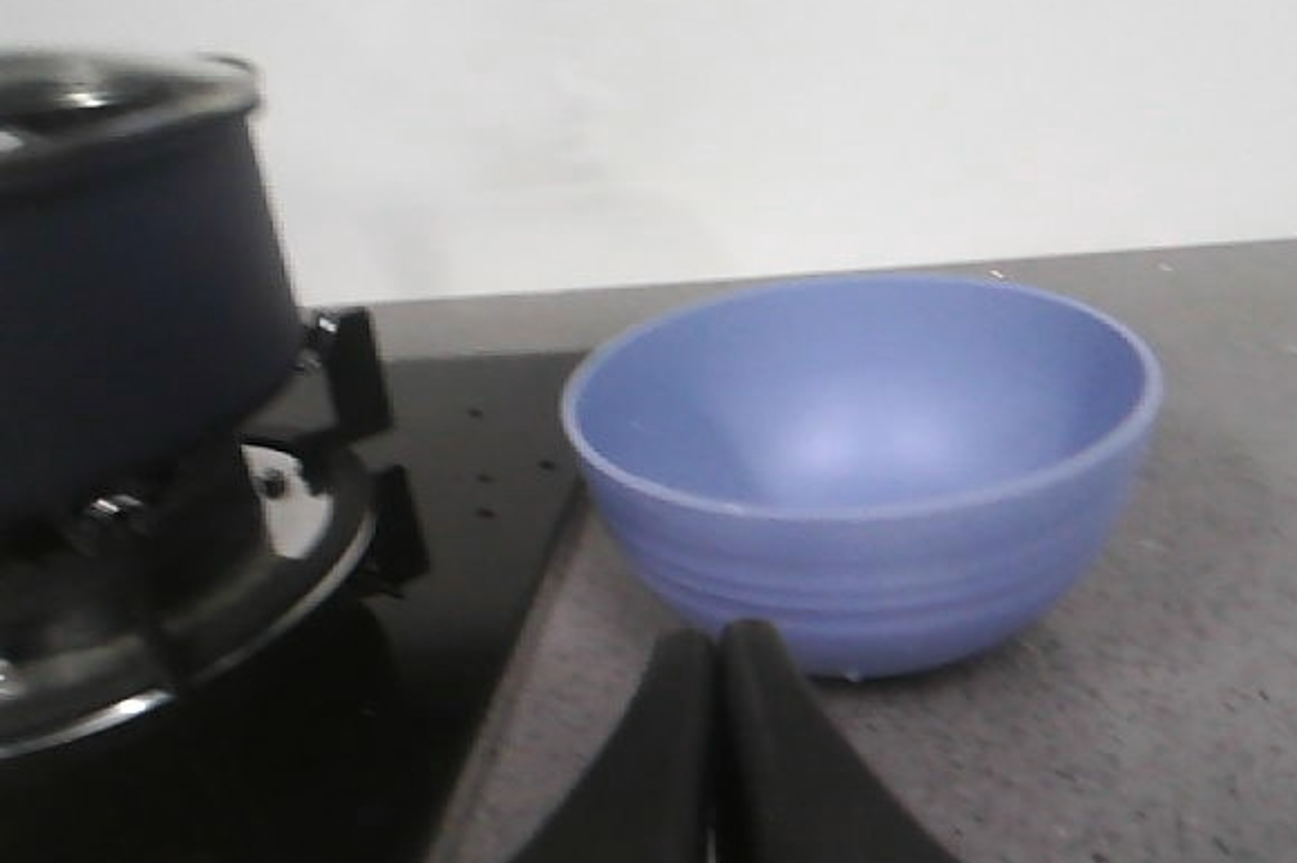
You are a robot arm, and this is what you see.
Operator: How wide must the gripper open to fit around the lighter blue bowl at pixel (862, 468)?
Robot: 119 mm
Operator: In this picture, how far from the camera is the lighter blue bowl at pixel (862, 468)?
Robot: 346 mm
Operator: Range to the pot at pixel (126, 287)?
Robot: 268 mm
